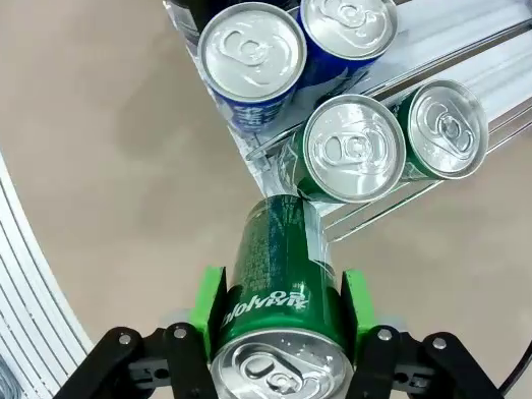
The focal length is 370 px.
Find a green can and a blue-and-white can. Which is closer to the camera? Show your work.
Green can: at (280, 355), depth ~ 10.4 cm
Blue-and-white can: at (252, 45), depth ~ 16.7 cm
Comparison: 10.4 < 16.7
Closer: green can
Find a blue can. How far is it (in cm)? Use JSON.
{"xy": [348, 18], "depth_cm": 16.9}
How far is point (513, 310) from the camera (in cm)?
32.2
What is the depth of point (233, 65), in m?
0.168
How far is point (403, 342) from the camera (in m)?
0.103
